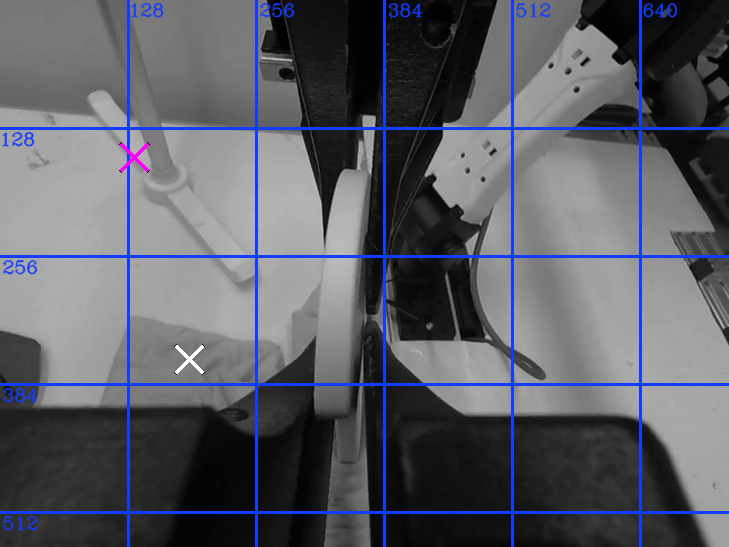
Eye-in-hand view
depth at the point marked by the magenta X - 58.9 cm
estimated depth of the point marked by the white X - 47.5 cm
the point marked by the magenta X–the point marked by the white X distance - 29.8 cm
